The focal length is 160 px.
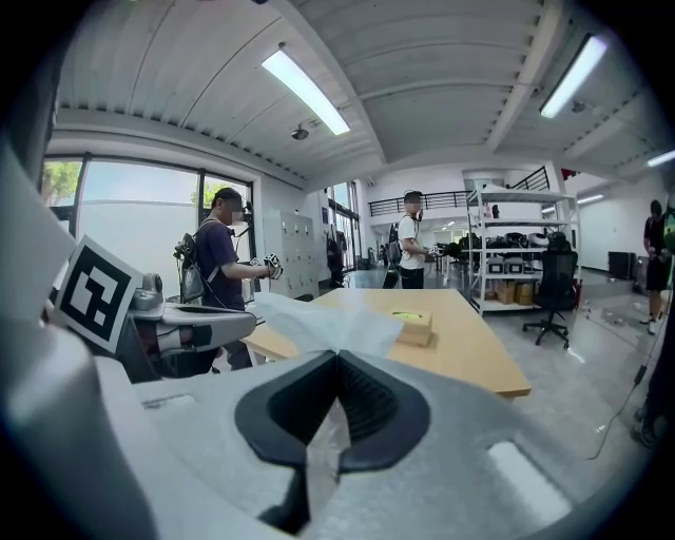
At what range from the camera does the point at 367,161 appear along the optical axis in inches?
100.58

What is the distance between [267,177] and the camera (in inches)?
94.17

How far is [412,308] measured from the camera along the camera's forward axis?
80.4cm

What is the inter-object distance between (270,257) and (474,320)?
1.18 m

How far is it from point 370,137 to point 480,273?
2.46 metres

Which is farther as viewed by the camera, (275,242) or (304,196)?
(304,196)

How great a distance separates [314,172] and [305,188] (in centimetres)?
44.5

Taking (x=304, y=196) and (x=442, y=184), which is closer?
(x=304, y=196)

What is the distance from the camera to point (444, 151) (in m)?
2.04

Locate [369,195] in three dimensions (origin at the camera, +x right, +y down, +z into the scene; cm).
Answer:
(100.8, -266.3, 520.9)

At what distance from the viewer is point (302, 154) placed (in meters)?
2.26

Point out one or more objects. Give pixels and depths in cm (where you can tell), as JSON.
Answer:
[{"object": "tissue", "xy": [328, 322]}, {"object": "box", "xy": [412, 324], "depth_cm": 45.7}]

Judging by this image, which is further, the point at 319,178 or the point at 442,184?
the point at 442,184

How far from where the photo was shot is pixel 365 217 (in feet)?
16.77

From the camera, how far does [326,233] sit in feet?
13.49

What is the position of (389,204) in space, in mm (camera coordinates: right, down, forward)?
(1576, -2186, 4793)

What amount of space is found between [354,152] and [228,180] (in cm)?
213.6

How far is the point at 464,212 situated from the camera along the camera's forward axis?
13.452 ft
